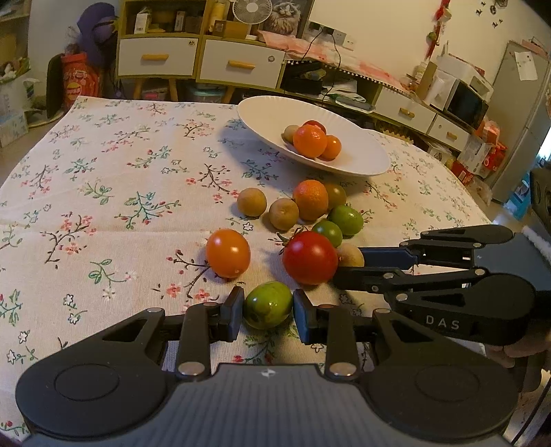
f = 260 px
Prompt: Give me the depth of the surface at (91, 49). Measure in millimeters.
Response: I'd say 718 millimeters.

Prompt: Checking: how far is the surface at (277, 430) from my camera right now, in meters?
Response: The depth is 0.041 meters.

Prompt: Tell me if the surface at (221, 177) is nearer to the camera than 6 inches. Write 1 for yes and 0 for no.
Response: 0

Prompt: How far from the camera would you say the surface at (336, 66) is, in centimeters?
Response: That's 99.0 centimeters.

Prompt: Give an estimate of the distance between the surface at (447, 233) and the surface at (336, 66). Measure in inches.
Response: Looks like 45.6 inches.

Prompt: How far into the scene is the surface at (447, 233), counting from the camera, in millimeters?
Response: It's 171 millimeters away.

